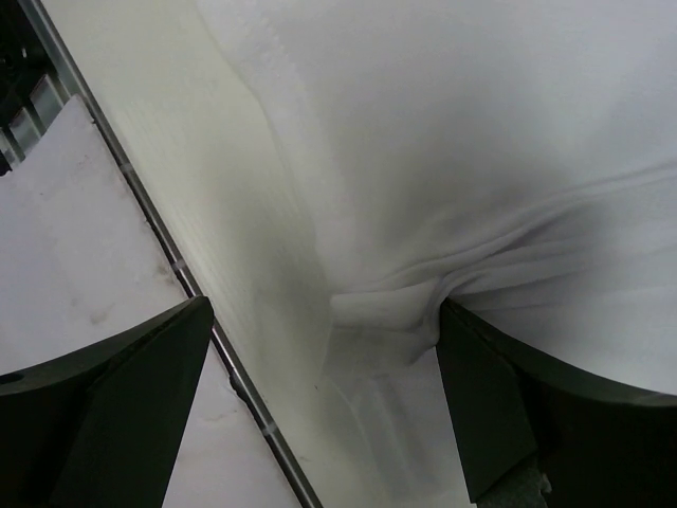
dist point column 48, row 358 to the white cloth at column 476, row 127? In centimeters, please. A rough figure will do. Just the number. Answer: 31
Along the viewing direction, how far away is the white cloth at column 476, row 127? In centimeters, please. A rough figure will do. Just the number. Answer: 13
Given point column 48, row 358 and point column 243, row 78, return the one closer to the camera. Answer: point column 243, row 78
